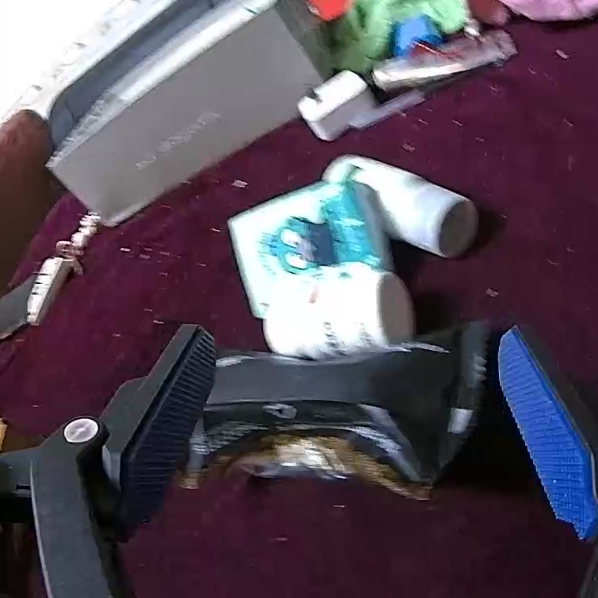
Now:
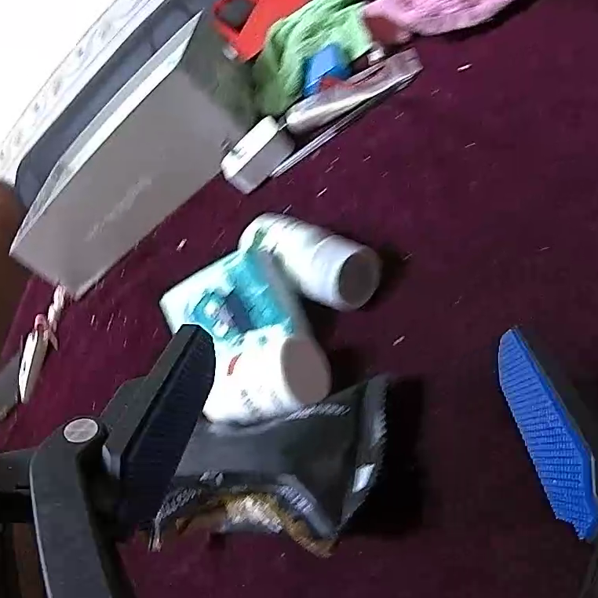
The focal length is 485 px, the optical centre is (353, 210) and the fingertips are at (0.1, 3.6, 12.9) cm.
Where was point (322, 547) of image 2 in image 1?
[415, 491]
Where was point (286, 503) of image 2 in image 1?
[367, 444]
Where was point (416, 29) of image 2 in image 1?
[518, 11]
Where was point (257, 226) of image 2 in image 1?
[348, 163]
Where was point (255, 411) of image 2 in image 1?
[336, 345]
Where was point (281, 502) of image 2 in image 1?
[358, 444]
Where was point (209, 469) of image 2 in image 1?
[281, 398]
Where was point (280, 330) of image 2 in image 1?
[367, 268]
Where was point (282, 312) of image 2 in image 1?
[372, 249]
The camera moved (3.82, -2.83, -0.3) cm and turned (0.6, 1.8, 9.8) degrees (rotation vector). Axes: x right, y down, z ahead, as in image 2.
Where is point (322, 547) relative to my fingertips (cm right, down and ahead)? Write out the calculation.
Same point in image 1: (415, 491)
Lens distortion: too large to triangulate
Depth by eye ≈ 13.6 cm
Right of the camera ≈ -1.0 cm
Down from the camera ≈ 11.5 cm
From the fingertips = (right, down, depth) - fingertips = (-1.0, 11.5, 13.6) - (0.1, 3.6, 12.9) = (-1.1, 7.9, 0.7) cm
Between the fingers? no
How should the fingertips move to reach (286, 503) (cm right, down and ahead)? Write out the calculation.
Same point in image 1: (367, 444)
Lens distortion: too large to triangulate
Depth by eye ≈ 15.3 cm
Right of the camera ≈ -2.4 cm
Down from the camera ≈ 10.7 cm
From the fingertips = (right, down, depth) - fingertips = (-2.4, 10.7, 15.3) - (0.1, 3.6, 12.9) = (-2.5, 7.1, 2.4) cm
Between the fingers? no
